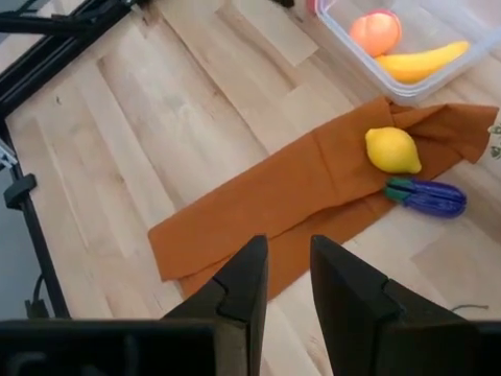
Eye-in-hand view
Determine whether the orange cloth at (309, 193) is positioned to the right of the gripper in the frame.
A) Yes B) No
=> A
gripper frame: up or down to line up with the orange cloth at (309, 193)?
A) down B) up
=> A
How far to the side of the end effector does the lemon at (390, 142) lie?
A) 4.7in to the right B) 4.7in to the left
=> A
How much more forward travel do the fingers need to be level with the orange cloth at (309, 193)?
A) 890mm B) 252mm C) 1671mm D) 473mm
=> B
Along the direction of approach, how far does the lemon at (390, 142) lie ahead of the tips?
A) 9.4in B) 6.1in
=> A
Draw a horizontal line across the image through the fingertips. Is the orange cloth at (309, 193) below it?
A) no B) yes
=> A
